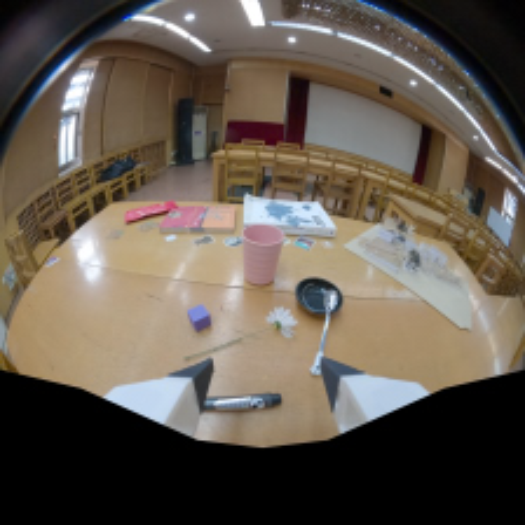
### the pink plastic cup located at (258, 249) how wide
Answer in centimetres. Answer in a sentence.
The breadth of the pink plastic cup located at (258, 249) is about 6.0 centimetres.

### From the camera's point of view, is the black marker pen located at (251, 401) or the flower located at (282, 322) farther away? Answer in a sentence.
Checking the flower located at (282, 322) against the black marker pen located at (251, 401), the farther from the camera turns out to be the flower.

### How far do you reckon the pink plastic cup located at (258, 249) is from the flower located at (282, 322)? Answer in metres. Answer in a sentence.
The Euclidean distance from the pink plastic cup located at (258, 249) to the flower located at (282, 322) measures 0.131 metres.

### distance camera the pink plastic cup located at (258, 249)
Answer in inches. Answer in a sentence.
In this image, the depth of the pink plastic cup located at (258, 249) is roughly 14.2 inches.

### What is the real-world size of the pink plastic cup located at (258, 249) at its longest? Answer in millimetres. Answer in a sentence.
A ruler laid along the pink plastic cup located at (258, 249) would read about 114 millimetres.

